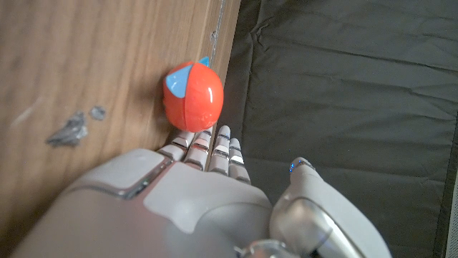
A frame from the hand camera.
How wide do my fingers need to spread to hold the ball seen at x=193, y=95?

4.7cm

